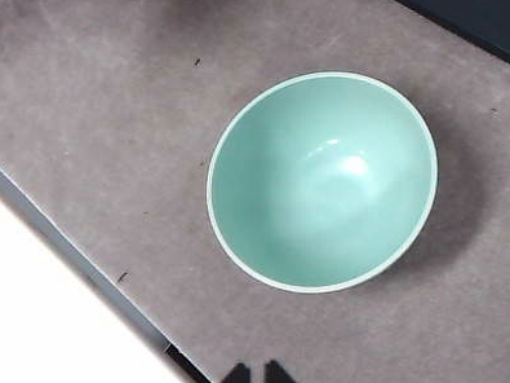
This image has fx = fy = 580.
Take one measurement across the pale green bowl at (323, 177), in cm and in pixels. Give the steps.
Real span: about 11.5 cm
Opposite edges: (208, 182), (435, 182)
Span in pixels = 435 - 208 = 227 px
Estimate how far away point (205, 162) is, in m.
0.388
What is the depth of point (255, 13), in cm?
40.4
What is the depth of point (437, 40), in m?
0.357
